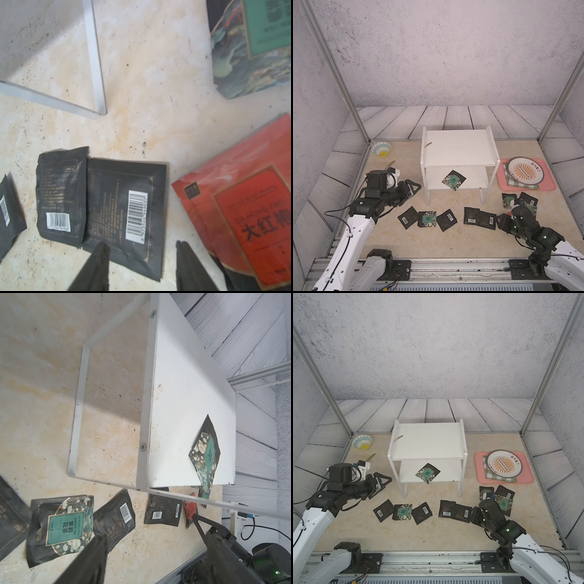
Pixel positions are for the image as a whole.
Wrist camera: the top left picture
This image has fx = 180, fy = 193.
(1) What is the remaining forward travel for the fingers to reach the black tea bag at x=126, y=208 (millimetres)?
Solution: 44 mm more.
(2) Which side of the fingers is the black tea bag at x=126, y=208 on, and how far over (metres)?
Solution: Just about 0.015 m to the left.
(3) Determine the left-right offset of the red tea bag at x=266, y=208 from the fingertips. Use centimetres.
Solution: I'd say 6.5 cm to the right.
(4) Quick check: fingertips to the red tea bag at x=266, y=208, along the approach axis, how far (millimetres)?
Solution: Roughly 10 mm.
